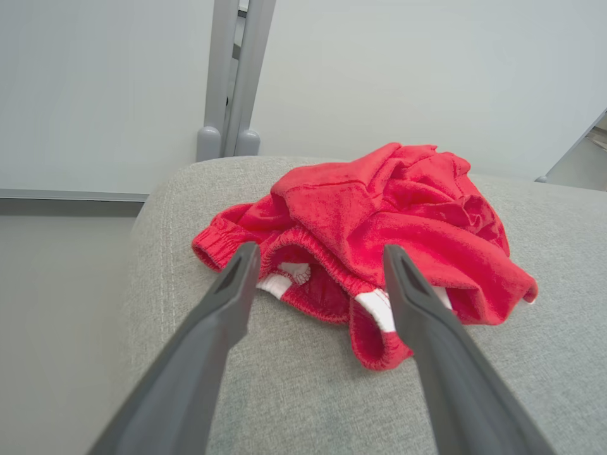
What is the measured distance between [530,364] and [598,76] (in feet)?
2.97

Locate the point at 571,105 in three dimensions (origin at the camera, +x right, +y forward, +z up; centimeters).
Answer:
(69.1, 76.2, 31.5)

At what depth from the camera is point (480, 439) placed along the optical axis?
54 mm

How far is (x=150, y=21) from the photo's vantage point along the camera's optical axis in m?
0.41

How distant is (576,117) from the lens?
80.3cm

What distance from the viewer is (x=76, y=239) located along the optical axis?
0.57 metres

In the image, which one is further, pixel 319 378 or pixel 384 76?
pixel 384 76

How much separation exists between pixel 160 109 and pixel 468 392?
554 millimetres

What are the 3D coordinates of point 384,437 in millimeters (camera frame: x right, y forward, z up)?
(39, 146, -101)

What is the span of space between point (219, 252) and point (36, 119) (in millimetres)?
476

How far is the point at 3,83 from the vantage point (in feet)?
1.34

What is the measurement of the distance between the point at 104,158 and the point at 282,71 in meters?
0.34

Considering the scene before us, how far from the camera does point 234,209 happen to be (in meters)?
0.21

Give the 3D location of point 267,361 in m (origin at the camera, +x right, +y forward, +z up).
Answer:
(-0.019, 0.167, -0.072)

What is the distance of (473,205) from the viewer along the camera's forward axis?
0.19 m

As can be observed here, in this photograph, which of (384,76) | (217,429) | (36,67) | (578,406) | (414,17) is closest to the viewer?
(217,429)

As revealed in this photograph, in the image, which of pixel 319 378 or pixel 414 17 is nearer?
pixel 319 378

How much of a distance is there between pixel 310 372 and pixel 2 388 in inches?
18.31

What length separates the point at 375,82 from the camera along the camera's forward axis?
575 mm

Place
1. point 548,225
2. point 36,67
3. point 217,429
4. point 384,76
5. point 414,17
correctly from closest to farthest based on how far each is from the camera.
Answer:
point 217,429
point 548,225
point 36,67
point 414,17
point 384,76

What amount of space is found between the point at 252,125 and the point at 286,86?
0.09 meters

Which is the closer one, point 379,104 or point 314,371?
point 314,371

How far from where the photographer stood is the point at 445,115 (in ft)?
2.22
